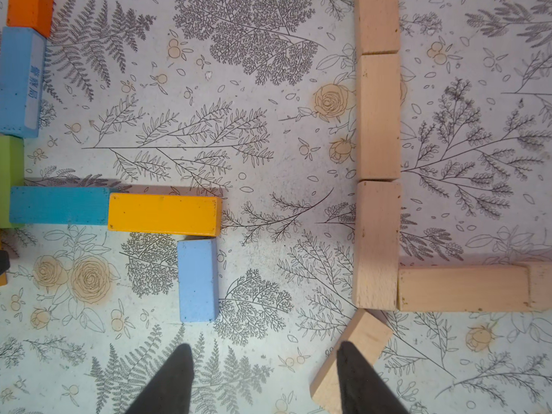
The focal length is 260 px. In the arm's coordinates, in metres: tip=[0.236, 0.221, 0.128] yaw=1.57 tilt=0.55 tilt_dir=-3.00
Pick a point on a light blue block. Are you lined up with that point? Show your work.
Light blue block: at (17, 80)
Going straight down, the gripper lands at: (277, 292)
Offset right in the picture ≈ -0.226 m
Offset up in the picture ≈ 0.166 m
Picture right, in the arm's axes = (cos(yaw), sin(yaw)) = (cos(1.57), sin(1.57)) = (0.001, 1.000)
Picture up, in the arm's axes = (-sin(yaw), cos(yaw)) = (-1.000, 0.001)
Move = offset right × picture right + offset up × picture up = -0.226 × (0.001, 1.000) + 0.166 × (-1.000, 0.001) = (-0.166, -0.226) m
Goal = tip + move = (0.236, 0.221) + (-0.166, -0.226) = (0.070, -0.005) m
Length of the move = √((-0.166)² + (-0.226)²) = 0.280 m
Lined up (within 0.02 m)? 0.280 ≥ 0.02, so no
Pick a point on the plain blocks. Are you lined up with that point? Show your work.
Plain blocks: at (378, 116)
Going straight down, the gripper lands at: (277, 292)
Offset right in the picture ≈ 0.077 m
Offset up in the picture ≈ 0.129 m
Picture right, in the arm's axes = (cos(yaw), sin(yaw)) = (cos(1.57), sin(1.57)) = (0.001, 1.000)
Picture up, in the arm's axes = (-sin(yaw), cos(yaw)) = (-1.000, 0.001)
Move = offset right × picture right + offset up × picture up = 0.077 × (0.001, 1.000) + 0.129 × (-1.000, 0.001) = (-0.129, 0.077) m
Goal = tip + move = (0.236, 0.221) + (-0.129, 0.077) = (0.107, 0.298) m
Length of the move = √((-0.129)² + 0.077²) = 0.150 m
Lined up (within 0.02 m)? 0.150 ≥ 0.02, so no
